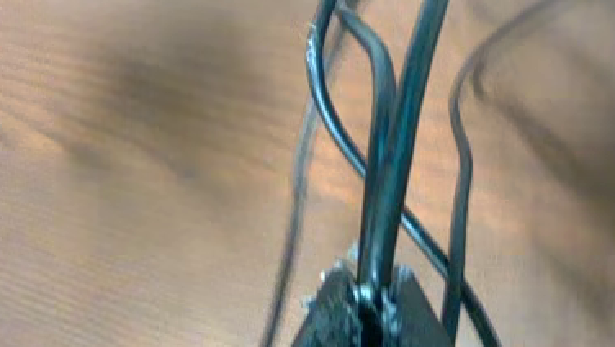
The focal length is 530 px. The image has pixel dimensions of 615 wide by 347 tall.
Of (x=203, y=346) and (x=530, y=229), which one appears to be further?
(x=203, y=346)

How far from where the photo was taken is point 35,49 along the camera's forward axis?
1.377 ft

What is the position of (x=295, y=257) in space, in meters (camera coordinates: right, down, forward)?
(-0.005, 0.044, 0.289)

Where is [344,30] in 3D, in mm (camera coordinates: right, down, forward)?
(23, -89, 322)

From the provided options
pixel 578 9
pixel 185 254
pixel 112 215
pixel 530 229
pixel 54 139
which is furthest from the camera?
pixel 54 139

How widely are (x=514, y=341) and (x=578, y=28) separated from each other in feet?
0.543

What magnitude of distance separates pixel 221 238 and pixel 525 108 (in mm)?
181

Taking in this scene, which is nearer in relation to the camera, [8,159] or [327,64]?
[327,64]

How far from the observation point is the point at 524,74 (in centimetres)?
27.2

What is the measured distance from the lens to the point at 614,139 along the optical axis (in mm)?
245

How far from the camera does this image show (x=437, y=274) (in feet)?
0.848

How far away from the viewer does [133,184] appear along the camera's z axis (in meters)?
0.344

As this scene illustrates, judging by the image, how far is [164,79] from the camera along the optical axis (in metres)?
0.362

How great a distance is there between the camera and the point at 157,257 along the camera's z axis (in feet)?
1.052

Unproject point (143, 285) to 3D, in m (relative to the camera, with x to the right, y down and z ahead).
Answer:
(-0.092, 0.063, 0.319)

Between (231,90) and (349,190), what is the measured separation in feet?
0.348

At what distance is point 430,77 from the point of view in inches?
11.46

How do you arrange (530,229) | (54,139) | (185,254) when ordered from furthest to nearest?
(54,139), (185,254), (530,229)

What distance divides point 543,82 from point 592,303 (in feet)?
0.369

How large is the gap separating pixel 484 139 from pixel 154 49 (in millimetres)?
235

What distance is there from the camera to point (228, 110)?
33.6 cm

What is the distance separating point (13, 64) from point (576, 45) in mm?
399

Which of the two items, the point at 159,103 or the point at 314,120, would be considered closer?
the point at 314,120
